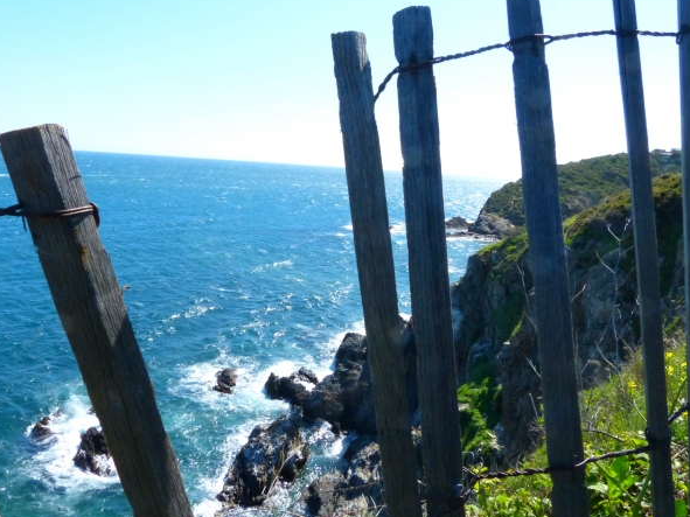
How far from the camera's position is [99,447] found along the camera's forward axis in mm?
20487

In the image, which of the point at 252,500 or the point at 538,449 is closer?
the point at 538,449

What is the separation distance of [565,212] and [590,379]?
19086 millimetres

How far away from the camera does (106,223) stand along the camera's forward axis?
70051mm

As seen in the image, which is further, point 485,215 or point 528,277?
point 485,215

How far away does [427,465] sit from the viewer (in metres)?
2.30

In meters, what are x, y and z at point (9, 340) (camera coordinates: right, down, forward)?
(-17.19, 4.20, 30.33)

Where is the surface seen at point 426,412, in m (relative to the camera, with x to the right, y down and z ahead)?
(0.31, 0.58, 2.28)

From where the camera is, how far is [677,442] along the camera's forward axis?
4.32 metres

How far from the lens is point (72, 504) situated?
57.1 feet

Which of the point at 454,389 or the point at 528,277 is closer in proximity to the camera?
the point at 454,389

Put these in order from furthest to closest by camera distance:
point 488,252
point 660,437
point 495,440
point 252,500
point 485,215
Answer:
point 485,215, point 488,252, point 252,500, point 495,440, point 660,437

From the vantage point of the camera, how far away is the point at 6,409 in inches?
905

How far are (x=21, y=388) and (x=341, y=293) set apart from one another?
24.1 metres

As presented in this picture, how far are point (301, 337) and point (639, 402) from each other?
2986 centimetres

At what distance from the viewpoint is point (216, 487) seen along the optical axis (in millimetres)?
18979

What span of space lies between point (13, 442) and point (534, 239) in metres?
23.3

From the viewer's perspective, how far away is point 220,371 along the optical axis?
92.2 ft

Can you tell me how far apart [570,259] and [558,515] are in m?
15.7

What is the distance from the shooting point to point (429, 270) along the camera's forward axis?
86.4 inches

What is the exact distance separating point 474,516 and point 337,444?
20253mm

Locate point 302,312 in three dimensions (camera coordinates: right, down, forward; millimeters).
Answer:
(-2779, 3545, 39586)

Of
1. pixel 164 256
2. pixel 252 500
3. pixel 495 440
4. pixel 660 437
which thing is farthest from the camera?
pixel 164 256
